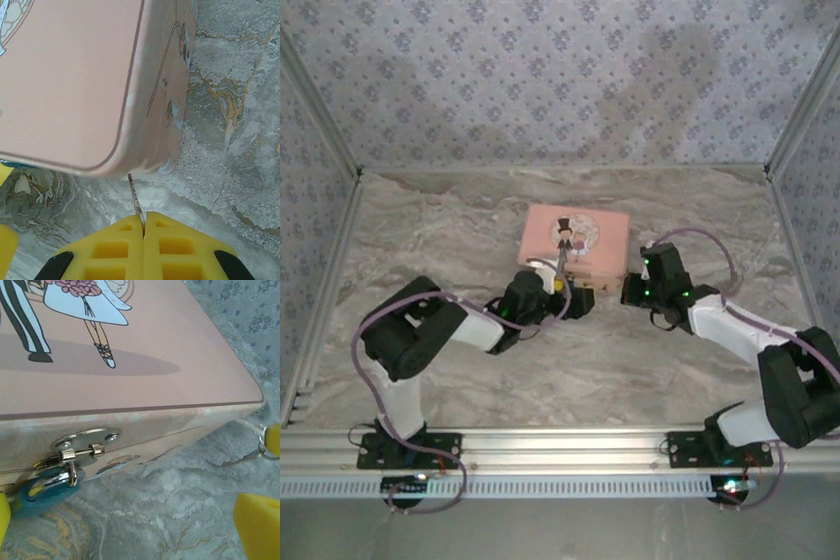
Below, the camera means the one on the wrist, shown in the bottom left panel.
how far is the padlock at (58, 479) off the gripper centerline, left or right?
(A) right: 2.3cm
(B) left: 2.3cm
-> B
